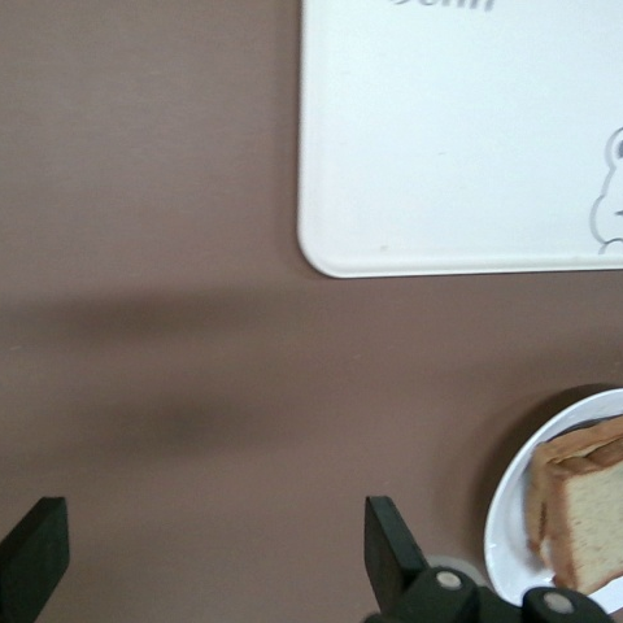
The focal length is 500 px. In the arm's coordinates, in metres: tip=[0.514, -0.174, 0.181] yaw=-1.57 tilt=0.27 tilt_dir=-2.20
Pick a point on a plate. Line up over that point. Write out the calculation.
Plate: pixel (514, 570)
Spot straight below the gripper: (173, 346)
Error right in the picture ≈ 0.279 m
Error up in the picture ≈ -0.222 m
Picture right, in the arm's axes = (cos(yaw), sin(yaw)) = (cos(-1.57), sin(-1.57)) = (0.001, -1.000)
Picture up, in the arm's axes = (-sin(yaw), cos(yaw)) = (1.000, 0.001)
Move = error right × picture right + error up × picture up = 0.279 × (0.001, -1.000) + (-0.222) × (1.000, 0.001) = (-0.222, -0.279) m
Goal = tip + move = (0.514, -0.174) + (-0.222, -0.279) = (0.292, -0.453) m
Distance to move = √((-0.222)² + (-0.279)²) = 0.357 m
Already lined up (within 0.02 m)? 0.357 ≥ 0.02, so no
